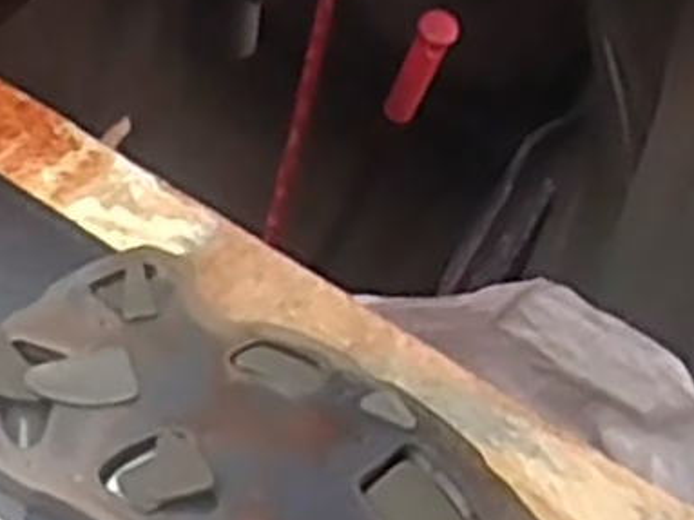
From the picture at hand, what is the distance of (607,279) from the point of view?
1.360 m

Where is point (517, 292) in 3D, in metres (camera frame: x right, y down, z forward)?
(0.130, 0.025, 1.032)

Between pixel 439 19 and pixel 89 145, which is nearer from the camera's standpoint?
pixel 89 145

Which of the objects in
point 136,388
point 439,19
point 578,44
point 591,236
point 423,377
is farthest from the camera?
point 578,44

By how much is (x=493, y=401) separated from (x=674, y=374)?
0.543 m

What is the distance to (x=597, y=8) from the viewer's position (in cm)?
170.8

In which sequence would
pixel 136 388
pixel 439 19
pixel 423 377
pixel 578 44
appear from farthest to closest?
pixel 578 44 → pixel 439 19 → pixel 423 377 → pixel 136 388

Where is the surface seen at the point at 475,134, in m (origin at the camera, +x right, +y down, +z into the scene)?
(0.156, -0.153, 1.642)

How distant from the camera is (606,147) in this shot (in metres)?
1.512

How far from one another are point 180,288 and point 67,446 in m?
0.083

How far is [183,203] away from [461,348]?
0.563 meters

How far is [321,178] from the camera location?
1686mm

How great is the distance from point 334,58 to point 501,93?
276mm

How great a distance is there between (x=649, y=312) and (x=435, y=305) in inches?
15.54

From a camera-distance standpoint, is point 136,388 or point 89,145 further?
point 89,145

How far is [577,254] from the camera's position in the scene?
1.404m

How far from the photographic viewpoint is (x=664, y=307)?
134.8 cm

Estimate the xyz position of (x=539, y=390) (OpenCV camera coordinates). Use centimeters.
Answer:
(15.9, 10.9, 111.6)

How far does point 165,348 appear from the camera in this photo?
0.512 meters

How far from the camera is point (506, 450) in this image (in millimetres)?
551

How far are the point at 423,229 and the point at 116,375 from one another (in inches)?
46.41

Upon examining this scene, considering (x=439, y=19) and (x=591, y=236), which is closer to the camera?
(x=439, y=19)

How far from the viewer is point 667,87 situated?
1.532 metres
